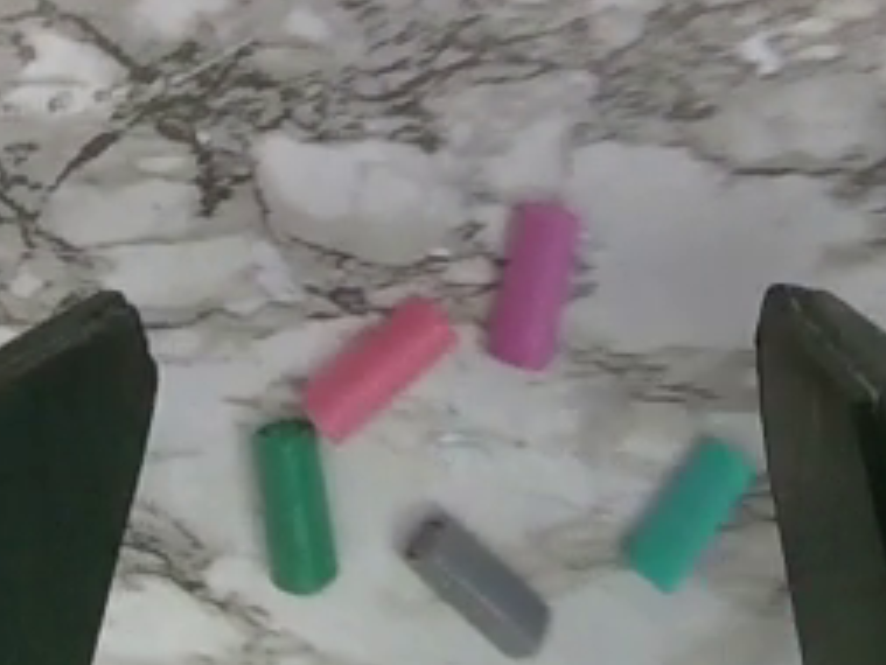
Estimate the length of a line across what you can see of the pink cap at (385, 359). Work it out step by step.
True span ≈ 3.1 cm
Endpoints: (312, 422), (443, 311)
Span in pixels = sqrt((443 - 312)^2 + (422 - 311)^2) = 172 px
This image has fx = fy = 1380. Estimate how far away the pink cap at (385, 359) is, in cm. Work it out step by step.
Depth = focal length * true span / span in pixels = 1380 * 3.1 / 172 = 24.9 cm
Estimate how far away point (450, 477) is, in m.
0.267
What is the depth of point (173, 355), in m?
0.252
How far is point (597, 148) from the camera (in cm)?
26.7
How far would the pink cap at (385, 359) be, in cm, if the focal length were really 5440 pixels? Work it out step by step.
Depth = focal length * true span / span in pixels = 5440 * 3.1 / 172 = 98.0 cm
